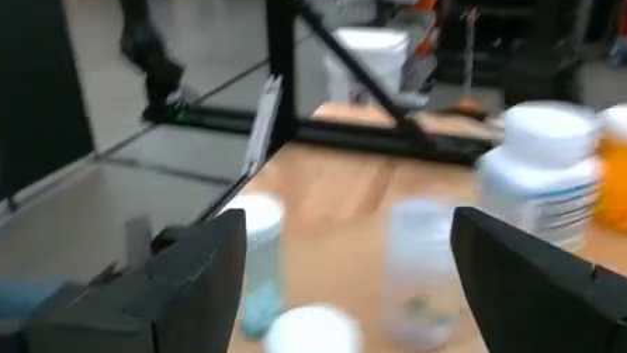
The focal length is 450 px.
Viewed in portrait after a clockwise quarter-turn, does the white cap near (550, 125) lie toward the bottom or top?
bottom
A stop to keep the bottle near (541, 170) from being shoved away by the gripper should go on which side of the bottle near (541, 170), right or left, in the camera's view?
right
